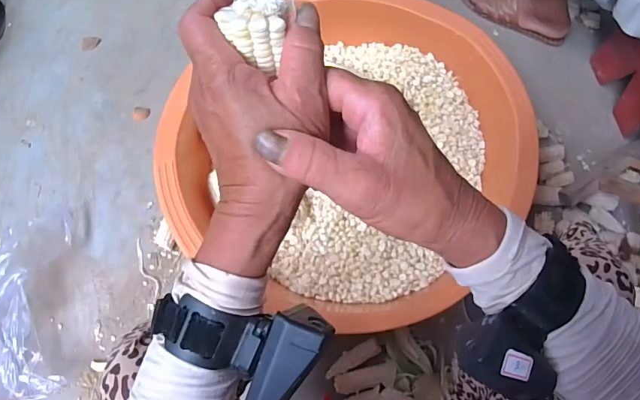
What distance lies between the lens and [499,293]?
247 mm

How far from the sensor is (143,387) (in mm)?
240

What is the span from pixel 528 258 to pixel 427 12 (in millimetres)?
504

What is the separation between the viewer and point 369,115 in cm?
22.7

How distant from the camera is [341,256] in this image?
63.1cm

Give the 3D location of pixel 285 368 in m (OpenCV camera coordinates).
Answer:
(-0.019, 0.094, 0.248)

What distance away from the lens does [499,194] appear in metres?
0.62

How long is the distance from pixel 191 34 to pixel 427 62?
539mm

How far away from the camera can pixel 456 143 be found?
681 millimetres

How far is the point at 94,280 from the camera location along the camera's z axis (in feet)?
2.48

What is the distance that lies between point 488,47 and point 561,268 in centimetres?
46.3

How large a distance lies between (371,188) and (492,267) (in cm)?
8.2

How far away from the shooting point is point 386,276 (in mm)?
613

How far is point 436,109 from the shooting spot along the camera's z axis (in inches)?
27.47

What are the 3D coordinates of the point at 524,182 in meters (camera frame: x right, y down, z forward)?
(0.273, -0.028, 0.575)

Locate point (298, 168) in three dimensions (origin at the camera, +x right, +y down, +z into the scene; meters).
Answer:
(-0.010, -0.015, 0.221)
